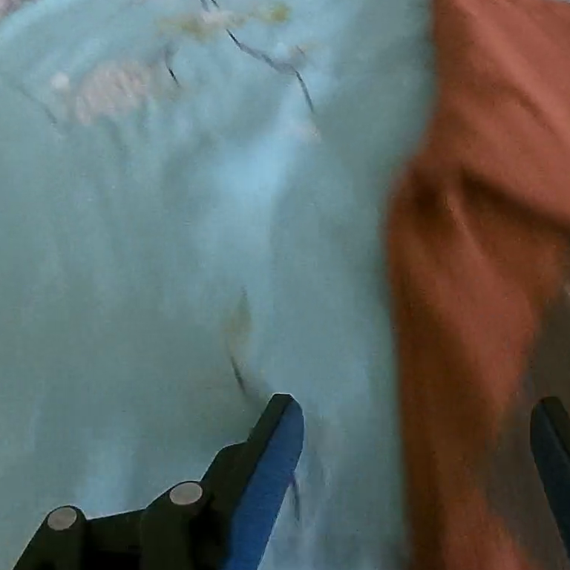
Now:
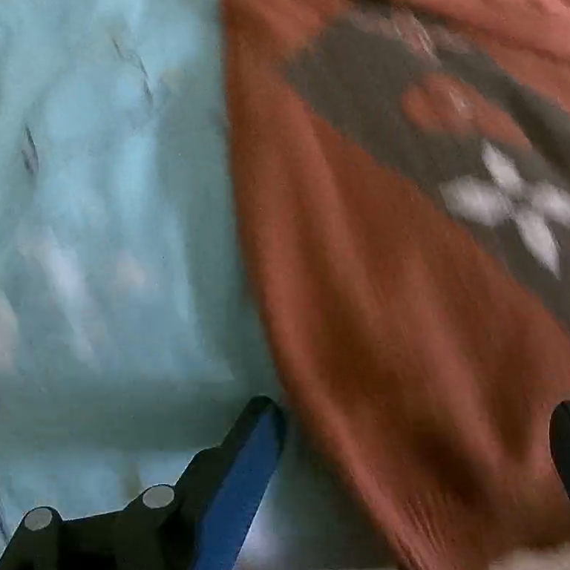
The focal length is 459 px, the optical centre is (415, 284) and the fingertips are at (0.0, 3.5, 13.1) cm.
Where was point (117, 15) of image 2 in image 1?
[234, 281]
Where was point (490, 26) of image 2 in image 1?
out of view
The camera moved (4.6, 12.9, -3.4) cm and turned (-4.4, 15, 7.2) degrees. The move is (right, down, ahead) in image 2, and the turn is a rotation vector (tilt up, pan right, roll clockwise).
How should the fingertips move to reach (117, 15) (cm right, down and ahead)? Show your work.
Same point in image 1: (234, 281)
Lens distortion: too large to triangulate
Depth by eye ≈ 15.1 cm
Right of the camera ≈ -13.8 cm
Down from the camera ≈ -12.4 cm
Offset = (right, down, depth) − fingertips = (-13.8, -12.4, 15.1) − (0.0, 3.5, 13.1) = (-13.8, -15.9, 2.0) cm
Would the fingertips close on that exact spot? no
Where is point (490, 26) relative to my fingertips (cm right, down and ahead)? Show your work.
Same point in image 1: out of view, so can't triangulate
Depth by eye ≈ 27.1 cm
Right of the camera ≈ 5.1 cm
Down from the camera ≈ -17.4 cm
Offset = (right, down, depth) − fingertips = (5.1, -17.4, 27.1) − (0.0, 3.5, 13.1) = (5.1, -20.9, 14.0) cm
Would the fingertips close on that exact spot? no
